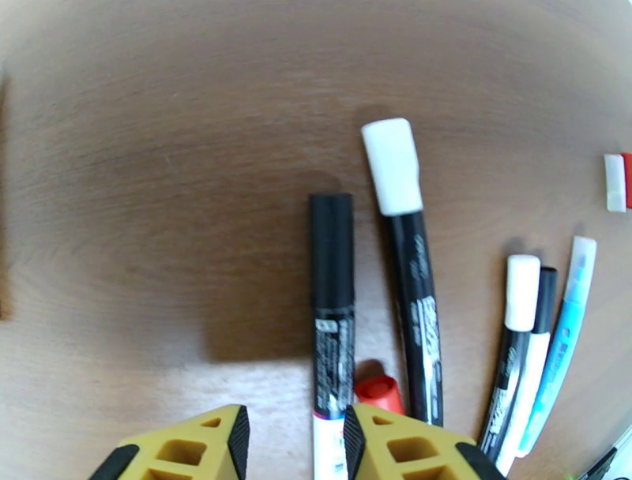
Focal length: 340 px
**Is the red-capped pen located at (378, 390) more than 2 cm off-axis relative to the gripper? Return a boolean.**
True

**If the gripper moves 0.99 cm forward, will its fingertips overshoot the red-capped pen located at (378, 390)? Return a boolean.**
False

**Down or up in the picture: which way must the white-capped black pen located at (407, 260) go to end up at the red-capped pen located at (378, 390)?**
Down

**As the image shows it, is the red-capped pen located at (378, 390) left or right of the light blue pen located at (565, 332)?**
Left

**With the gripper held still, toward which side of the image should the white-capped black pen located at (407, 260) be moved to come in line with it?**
Left

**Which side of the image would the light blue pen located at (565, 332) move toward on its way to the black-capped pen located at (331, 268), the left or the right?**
Left

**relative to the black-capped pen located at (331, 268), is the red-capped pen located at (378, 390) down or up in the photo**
Down

